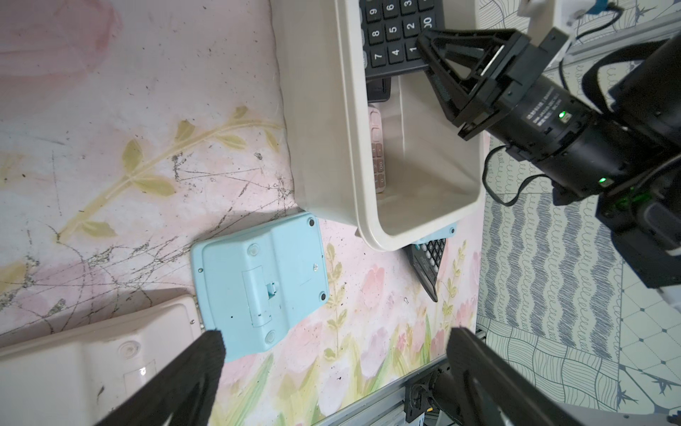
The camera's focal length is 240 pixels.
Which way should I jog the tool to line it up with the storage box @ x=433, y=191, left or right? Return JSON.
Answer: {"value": "right"}
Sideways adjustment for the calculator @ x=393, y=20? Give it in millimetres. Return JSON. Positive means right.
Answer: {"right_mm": 58}
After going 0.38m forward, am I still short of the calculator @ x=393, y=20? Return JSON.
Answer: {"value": false}
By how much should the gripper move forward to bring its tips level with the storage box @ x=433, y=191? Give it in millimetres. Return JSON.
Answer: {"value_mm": 240}
